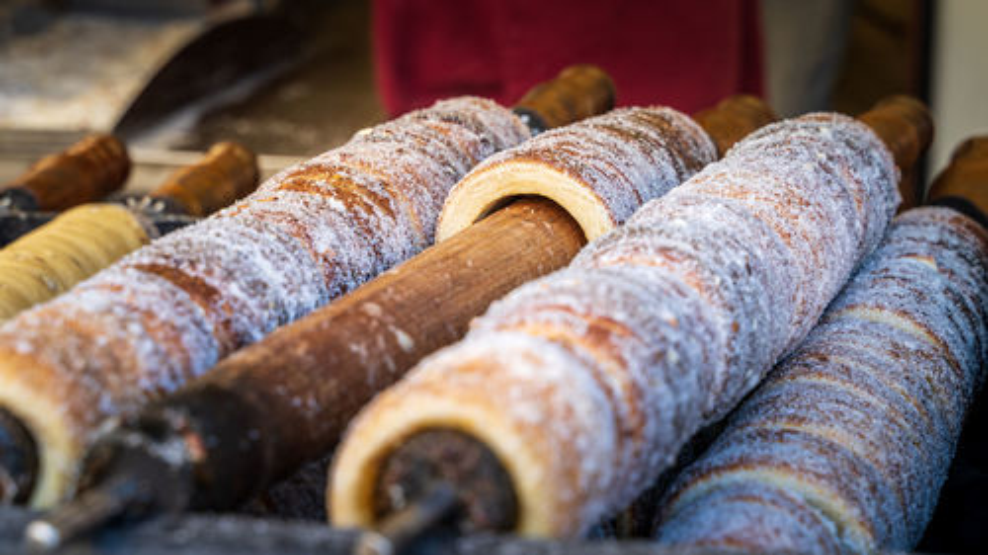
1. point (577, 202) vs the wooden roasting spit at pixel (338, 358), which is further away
point (577, 202)
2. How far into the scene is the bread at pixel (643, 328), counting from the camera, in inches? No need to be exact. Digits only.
29
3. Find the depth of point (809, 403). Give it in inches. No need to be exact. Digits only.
35
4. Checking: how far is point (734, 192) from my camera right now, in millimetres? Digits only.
900
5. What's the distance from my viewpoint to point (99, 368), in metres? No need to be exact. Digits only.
0.76
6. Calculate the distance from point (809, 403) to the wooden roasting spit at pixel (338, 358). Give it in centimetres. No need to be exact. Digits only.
25
